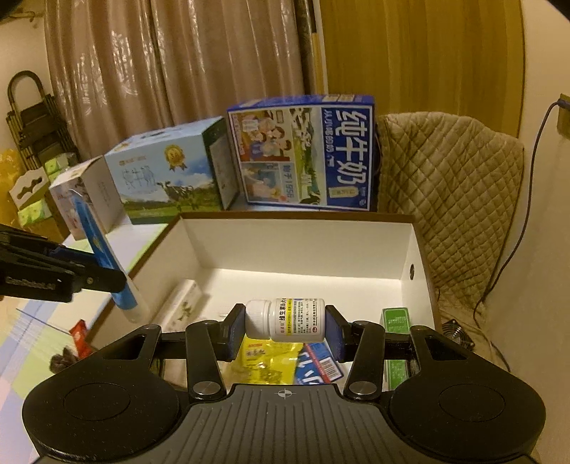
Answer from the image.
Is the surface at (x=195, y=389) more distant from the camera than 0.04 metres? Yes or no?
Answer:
Yes.
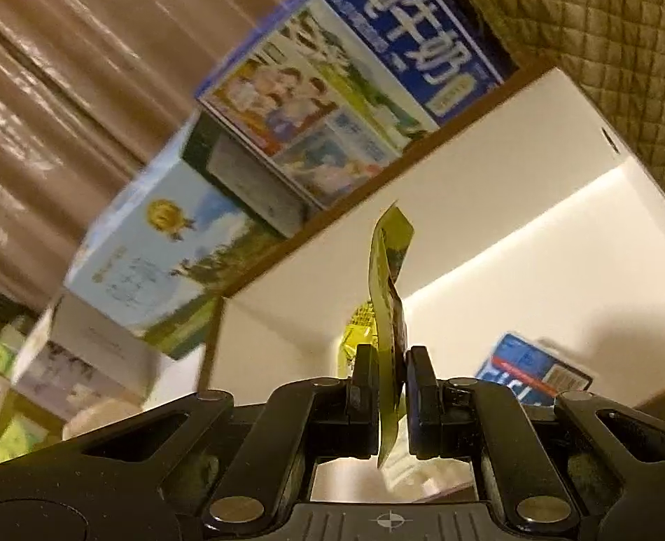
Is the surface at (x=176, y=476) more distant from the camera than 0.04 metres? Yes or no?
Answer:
Yes.
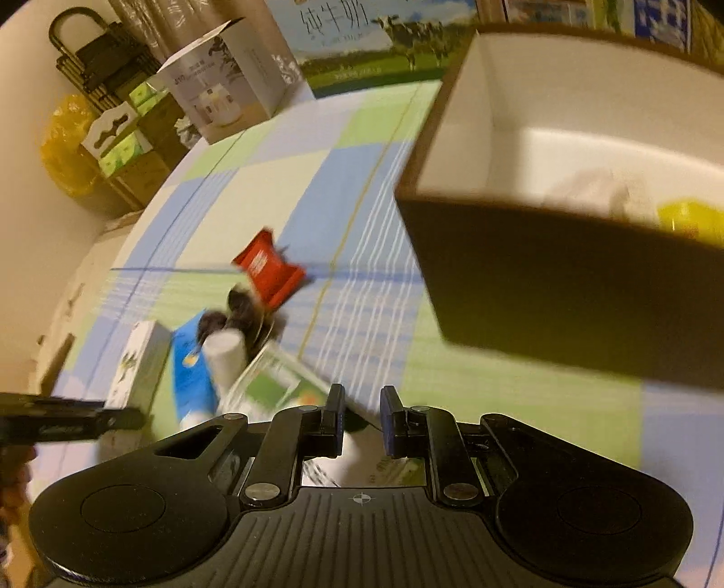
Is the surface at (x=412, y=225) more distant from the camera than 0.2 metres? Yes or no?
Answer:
No.
